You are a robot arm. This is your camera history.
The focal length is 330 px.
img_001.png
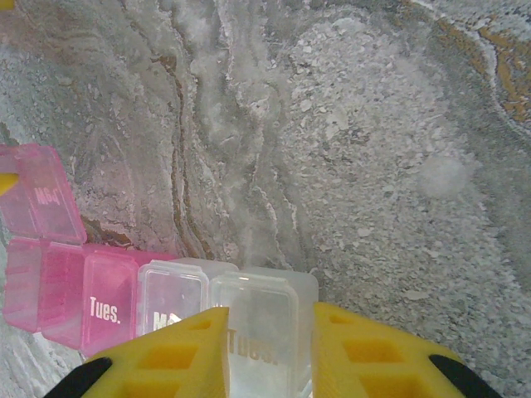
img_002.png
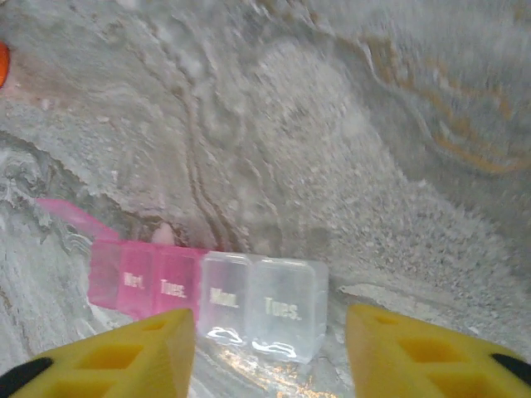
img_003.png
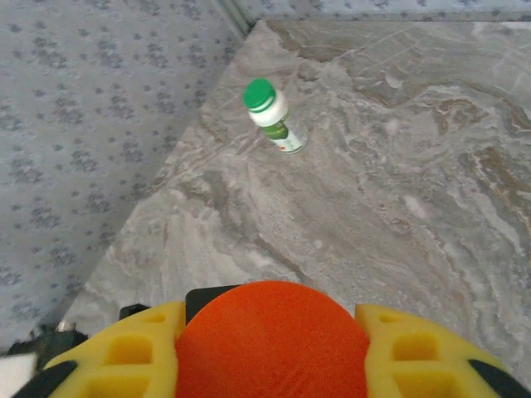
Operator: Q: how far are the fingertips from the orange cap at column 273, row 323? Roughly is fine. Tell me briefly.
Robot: About 2 cm straight-line.
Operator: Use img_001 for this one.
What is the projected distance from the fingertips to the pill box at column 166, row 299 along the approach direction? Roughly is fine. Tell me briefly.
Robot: 1 cm or so.
